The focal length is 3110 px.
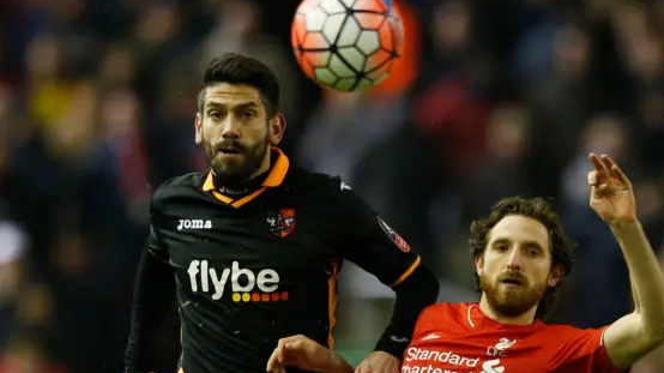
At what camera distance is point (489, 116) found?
26042mm

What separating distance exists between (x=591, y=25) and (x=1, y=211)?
5310 mm

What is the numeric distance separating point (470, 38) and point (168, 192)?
1184cm

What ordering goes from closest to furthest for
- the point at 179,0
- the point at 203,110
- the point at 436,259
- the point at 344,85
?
1. the point at 203,110
2. the point at 344,85
3. the point at 436,259
4. the point at 179,0

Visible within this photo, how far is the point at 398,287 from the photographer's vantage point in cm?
1431

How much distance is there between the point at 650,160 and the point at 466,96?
6.07ft

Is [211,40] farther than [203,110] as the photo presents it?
Yes

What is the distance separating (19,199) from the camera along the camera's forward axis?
25.2 meters

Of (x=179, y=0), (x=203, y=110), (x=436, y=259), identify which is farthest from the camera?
(x=179, y=0)

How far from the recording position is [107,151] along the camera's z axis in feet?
84.3

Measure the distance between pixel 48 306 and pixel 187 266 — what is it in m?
9.19

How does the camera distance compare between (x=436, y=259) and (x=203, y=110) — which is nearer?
(x=203, y=110)

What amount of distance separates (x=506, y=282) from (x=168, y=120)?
12.4m

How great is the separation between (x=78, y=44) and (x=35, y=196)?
354cm

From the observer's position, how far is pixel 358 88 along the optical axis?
16797mm

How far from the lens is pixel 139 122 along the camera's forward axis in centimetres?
2610

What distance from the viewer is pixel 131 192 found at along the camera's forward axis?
25.2m

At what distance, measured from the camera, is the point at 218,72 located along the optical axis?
14003 millimetres

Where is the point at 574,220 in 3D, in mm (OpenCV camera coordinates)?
(1840, 254, 23555)

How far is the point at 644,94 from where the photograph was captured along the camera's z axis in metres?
25.9

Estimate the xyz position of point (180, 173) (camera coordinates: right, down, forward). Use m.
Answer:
(-1.21, -0.11, 24.79)

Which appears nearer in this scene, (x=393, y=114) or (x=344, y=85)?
(x=344, y=85)

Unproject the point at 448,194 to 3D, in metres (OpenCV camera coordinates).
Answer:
(0.93, 0.07, 24.81)
